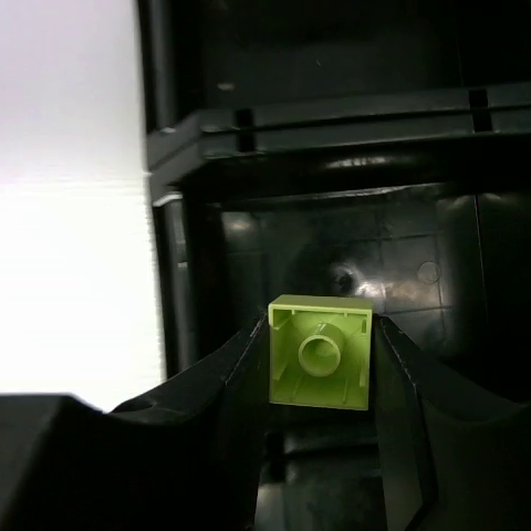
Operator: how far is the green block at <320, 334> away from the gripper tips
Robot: That's about 1.8 centimetres.
